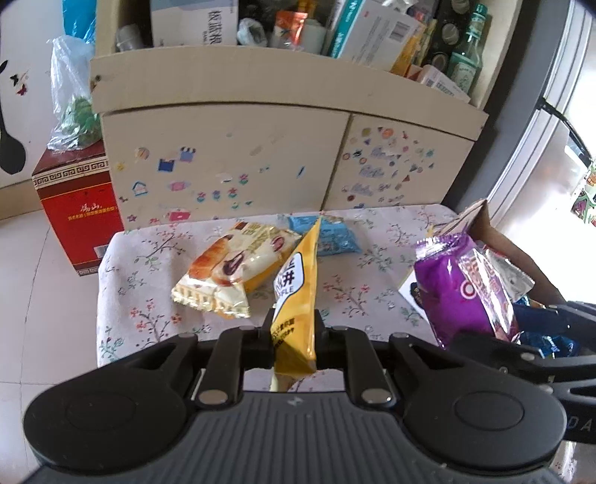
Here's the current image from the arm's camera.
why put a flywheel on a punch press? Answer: It stores rotational energy between strokes and releases it during the punch, so a smaller motor can do the job.
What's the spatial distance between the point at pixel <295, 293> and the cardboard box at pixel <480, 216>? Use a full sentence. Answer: In the real scene, the point at pixel <295, 293> and the cardboard box at pixel <480, 216> are separated by 39.0 cm, point to point.
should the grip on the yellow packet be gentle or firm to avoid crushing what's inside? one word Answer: Gentle
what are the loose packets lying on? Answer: Floral-patterned white cloth
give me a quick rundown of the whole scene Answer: A black two-jaw gripper is over a cloth-covered surface with snack-style packets on it, and a yellow packet is between the jaws. An open box with purple and dark blue packets is on the right. Behind is a sticker-covered beige cabinet with cluttered shelves, plus a red box on the floor at left.
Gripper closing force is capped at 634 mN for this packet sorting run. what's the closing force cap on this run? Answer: 634 mN
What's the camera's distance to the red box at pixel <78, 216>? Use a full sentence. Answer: The camera is separated from the red box at pixel <78, 216> by 42.4 cm.
